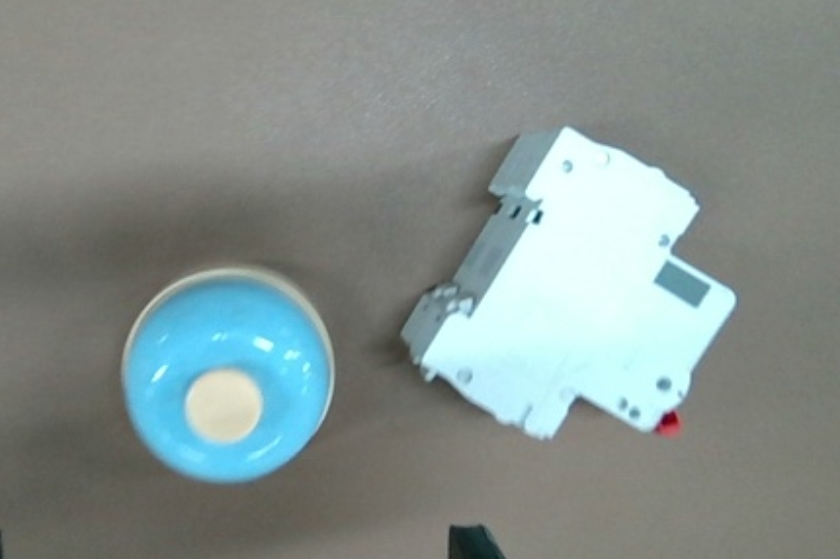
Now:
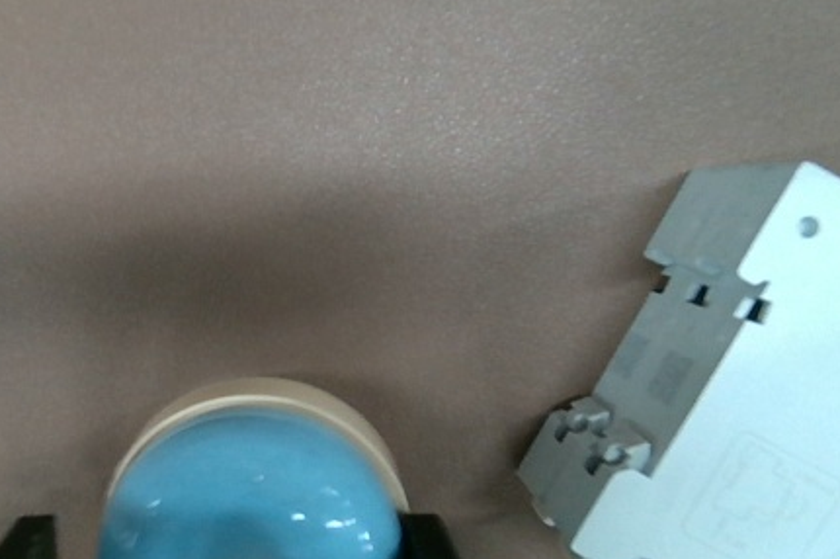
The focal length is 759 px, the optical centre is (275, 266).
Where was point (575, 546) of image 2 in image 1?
[424, 360]
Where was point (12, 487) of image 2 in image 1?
[53, 337]
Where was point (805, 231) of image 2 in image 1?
[565, 169]
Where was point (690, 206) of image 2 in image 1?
[514, 156]
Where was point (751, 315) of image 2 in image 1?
[534, 220]
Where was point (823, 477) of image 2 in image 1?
[572, 320]
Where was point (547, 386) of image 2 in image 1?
[422, 275]
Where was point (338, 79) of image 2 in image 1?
[289, 61]
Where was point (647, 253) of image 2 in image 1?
[490, 187]
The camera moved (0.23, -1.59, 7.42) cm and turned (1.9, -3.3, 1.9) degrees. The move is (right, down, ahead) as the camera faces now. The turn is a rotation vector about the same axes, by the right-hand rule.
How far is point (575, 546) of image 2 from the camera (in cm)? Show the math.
Same point in image 1: (424, 360)
Lens distortion: small
Without the rotation = (424, 360) rotated by (-1.9, 3.3, -1.9) degrees = (474, 381)
Shift in y = 381 - 546 = -165 px
Pixels from centre = 381 - 266 = 115 px
Depth = (focal length * move down - pixels from centre * move ahead) / shift = (759 * (-1.59) - 115 * 7.42) / (-165) = (-1206.81 - 853.3) / (-165) = -2060.11 / (-165) = 12.5 cm
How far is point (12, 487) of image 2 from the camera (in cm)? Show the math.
Same point in image 1: (53, 337)
Lens distortion: small
Without the rotation = (53, 337) rotated by (-1.9, 3.3, -1.9) degrees = (102, 368)
Shift in y = 368 - 487 = -119 px
Pixels from centre = 368 - 266 = 102 px
Depth = (focal length * move down - pixels from centre * move ahead) / shift = (759 * (-1.59) - 102 * 7.42) / (-119) = (-1206.81 - 756.84) / (-119) = -1963.65 / (-119) = 16.5 cm
